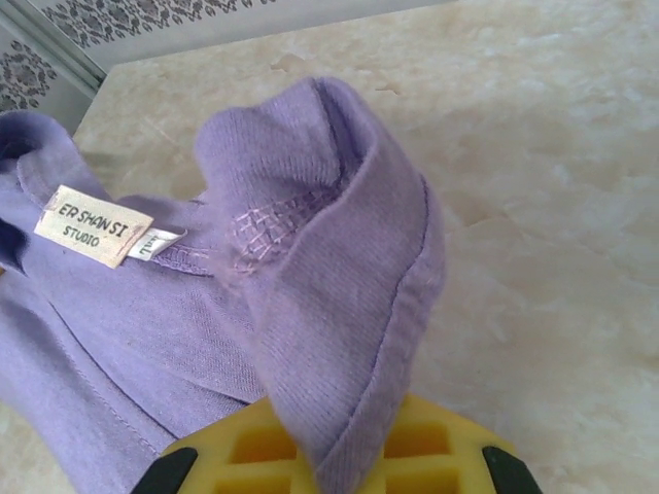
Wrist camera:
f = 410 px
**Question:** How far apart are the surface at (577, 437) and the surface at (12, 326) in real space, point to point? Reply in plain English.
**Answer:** Between the surface at (577, 437) and the surface at (12, 326), the distance is 29.1 cm.

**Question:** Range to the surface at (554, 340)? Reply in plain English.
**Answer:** The photo places the surface at (554, 340) at a depth of 25.9 cm.

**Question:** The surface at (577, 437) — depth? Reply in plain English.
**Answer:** Looking through the camera, the surface at (577, 437) is about 23.4 cm away.

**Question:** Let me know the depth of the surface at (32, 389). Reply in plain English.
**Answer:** The distance between the lens and the surface at (32, 389) is 15.1 cm.

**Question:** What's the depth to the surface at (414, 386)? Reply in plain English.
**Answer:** The surface at (414, 386) is at a depth of 28.0 cm.

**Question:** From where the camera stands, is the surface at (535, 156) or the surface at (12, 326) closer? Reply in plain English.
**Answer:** Of the two, the surface at (535, 156) and the surface at (12, 326), the one nearest the camera is the surface at (12, 326).

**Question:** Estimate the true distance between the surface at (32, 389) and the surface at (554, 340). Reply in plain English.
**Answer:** A string stretched from the surface at (32, 389) to the surface at (554, 340) would measure 27.8 cm.

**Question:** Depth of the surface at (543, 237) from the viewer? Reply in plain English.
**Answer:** In this image, the depth of the surface at (543, 237) is roughly 28.8 cm.

